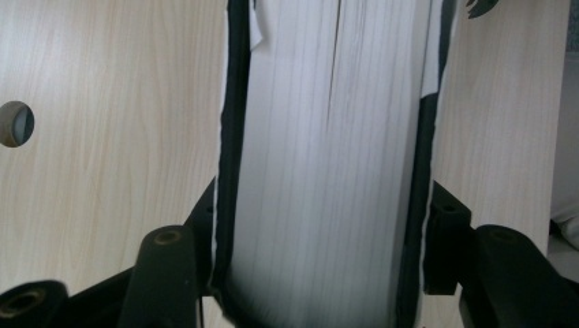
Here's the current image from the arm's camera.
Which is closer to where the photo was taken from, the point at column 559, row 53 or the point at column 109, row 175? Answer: the point at column 559, row 53
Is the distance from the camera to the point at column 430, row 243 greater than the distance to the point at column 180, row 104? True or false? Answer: false
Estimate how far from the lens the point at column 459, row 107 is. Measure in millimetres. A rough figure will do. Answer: 254 mm
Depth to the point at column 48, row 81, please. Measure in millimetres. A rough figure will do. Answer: 315 mm
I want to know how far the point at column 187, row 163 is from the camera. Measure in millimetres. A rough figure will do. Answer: 284 mm
